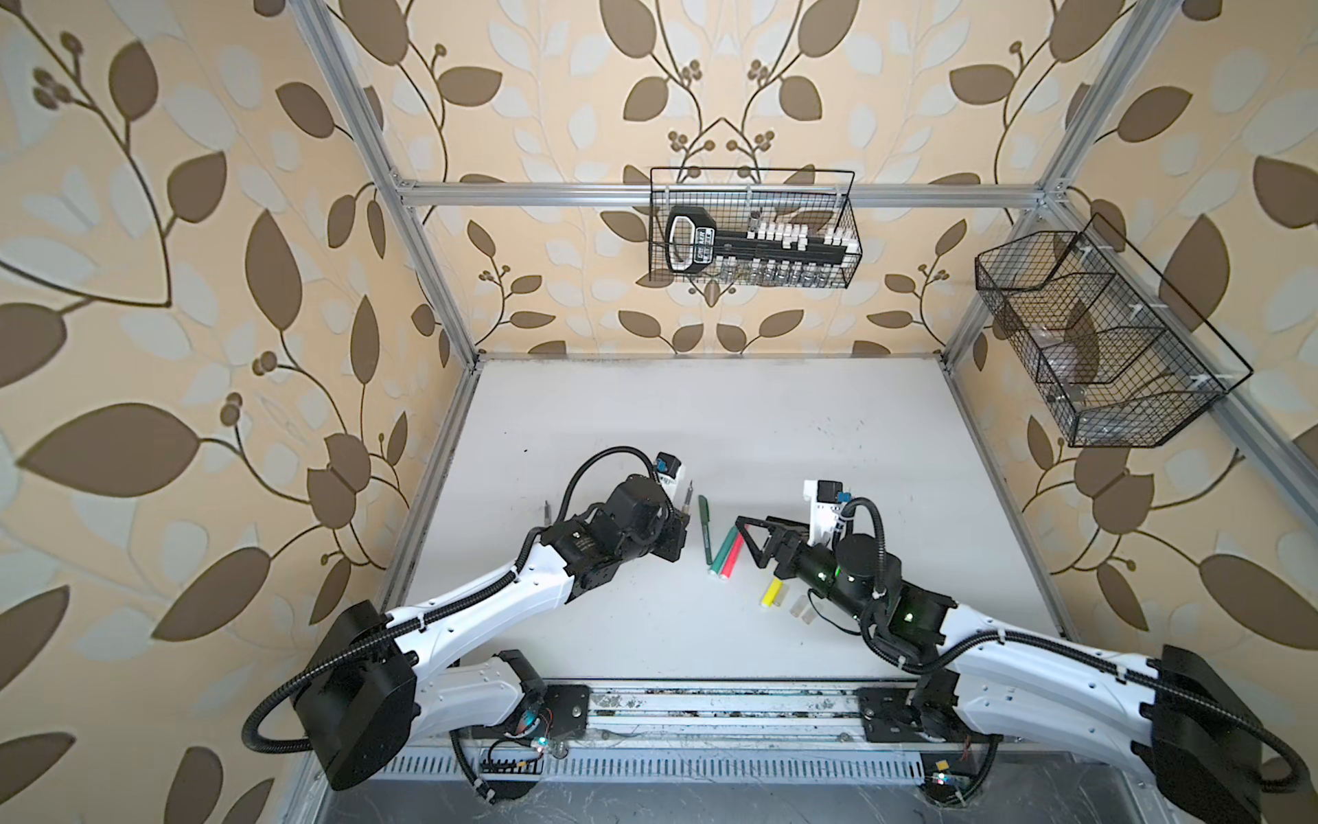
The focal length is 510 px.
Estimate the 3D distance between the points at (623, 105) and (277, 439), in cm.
72.5
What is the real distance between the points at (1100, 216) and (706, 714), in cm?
98.0
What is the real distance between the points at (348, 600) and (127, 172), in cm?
64.3
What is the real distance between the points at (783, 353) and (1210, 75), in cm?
79.6
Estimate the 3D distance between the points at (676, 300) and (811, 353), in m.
0.373
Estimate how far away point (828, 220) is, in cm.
97.4
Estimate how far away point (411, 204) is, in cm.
95.3
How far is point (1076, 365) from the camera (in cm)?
80.5
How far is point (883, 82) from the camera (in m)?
0.800
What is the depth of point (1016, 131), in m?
0.863
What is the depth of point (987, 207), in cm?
96.9
